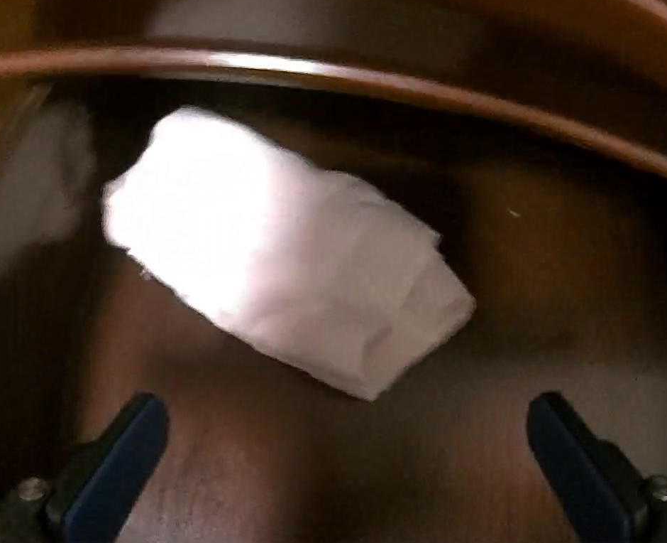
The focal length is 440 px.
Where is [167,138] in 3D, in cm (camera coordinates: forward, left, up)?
(15.5, 6.5, 5.1)

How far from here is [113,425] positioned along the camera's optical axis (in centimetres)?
8.7

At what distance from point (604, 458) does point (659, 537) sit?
0.025 m

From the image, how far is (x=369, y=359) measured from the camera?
143 mm

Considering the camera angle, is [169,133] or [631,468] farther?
[169,133]

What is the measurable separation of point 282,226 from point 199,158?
0.135 ft

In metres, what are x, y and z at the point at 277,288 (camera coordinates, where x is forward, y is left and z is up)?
(0.147, 0.019, -0.006)

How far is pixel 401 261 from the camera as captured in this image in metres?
0.147

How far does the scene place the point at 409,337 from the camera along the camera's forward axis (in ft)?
0.481

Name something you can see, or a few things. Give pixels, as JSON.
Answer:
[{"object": "open drawer", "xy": [607, 284]}]

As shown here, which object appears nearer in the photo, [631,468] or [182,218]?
[631,468]

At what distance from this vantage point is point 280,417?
145mm

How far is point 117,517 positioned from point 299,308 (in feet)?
0.294

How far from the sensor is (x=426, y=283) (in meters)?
0.148

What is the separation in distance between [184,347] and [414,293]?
0.274 ft

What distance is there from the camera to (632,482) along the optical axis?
6.1 cm

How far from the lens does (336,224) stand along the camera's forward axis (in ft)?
0.482
